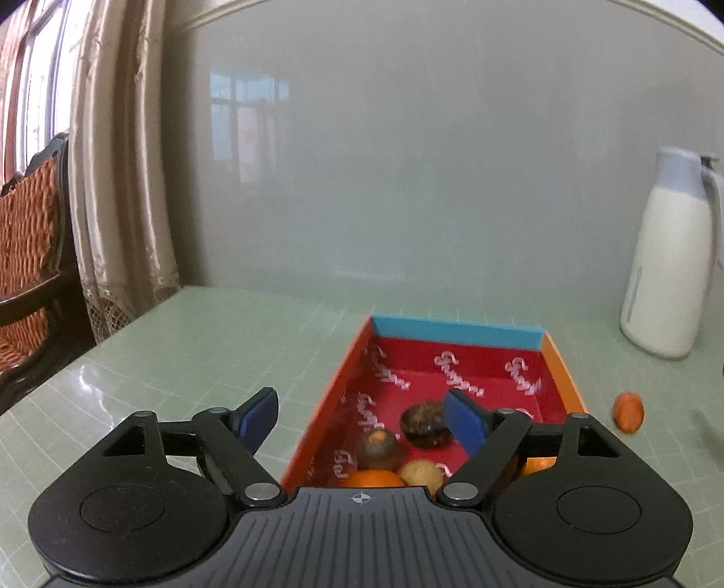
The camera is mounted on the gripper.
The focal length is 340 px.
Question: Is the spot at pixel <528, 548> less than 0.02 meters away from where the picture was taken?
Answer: no

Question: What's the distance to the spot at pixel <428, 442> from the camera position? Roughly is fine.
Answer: about 0.22 meters

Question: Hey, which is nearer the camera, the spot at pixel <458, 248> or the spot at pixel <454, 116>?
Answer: the spot at pixel <454, 116>

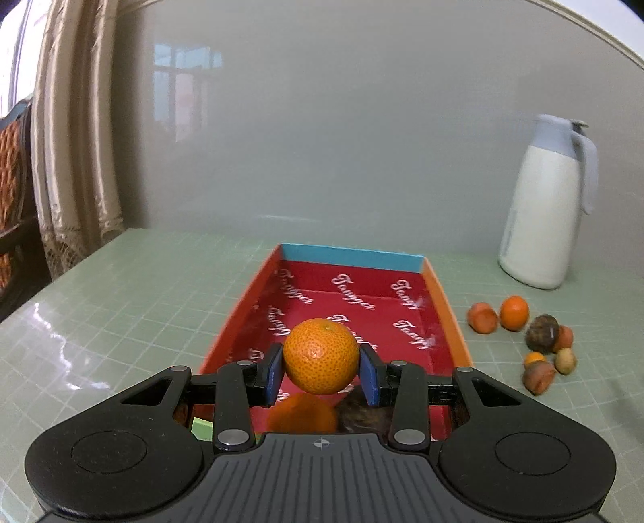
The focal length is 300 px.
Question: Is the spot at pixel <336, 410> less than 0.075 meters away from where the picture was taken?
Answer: no

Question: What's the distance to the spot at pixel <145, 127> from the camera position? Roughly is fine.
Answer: about 0.49 meters

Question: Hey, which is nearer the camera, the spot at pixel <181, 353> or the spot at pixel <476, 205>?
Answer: the spot at pixel <181, 353>

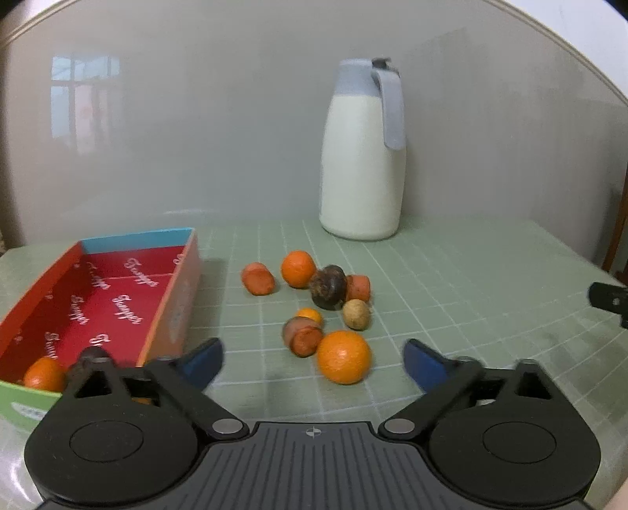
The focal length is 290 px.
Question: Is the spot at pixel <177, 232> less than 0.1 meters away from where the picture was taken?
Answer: no

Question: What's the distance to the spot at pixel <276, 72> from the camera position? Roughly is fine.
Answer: about 0.40 meters

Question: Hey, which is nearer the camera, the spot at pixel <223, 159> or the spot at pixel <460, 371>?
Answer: the spot at pixel <460, 371>

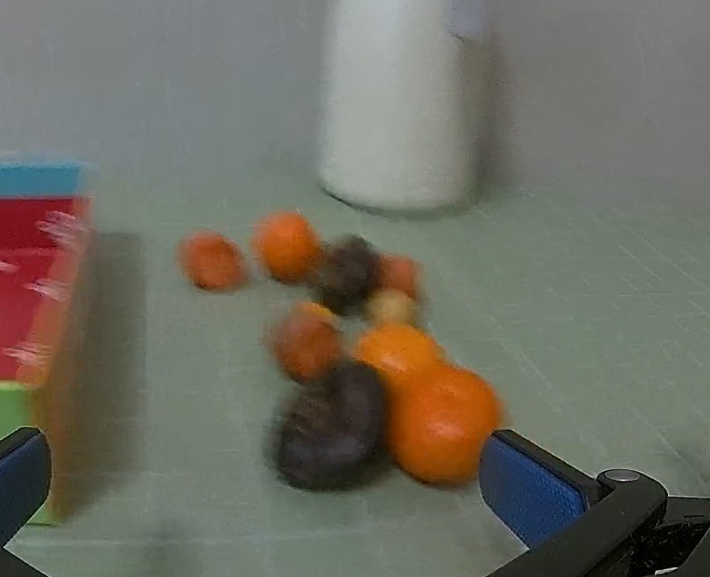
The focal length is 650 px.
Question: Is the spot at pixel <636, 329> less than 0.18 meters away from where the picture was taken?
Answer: no

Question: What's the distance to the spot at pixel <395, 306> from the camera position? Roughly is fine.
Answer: about 0.32 meters

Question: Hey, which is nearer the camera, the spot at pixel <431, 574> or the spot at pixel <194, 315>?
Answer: the spot at pixel <431, 574>

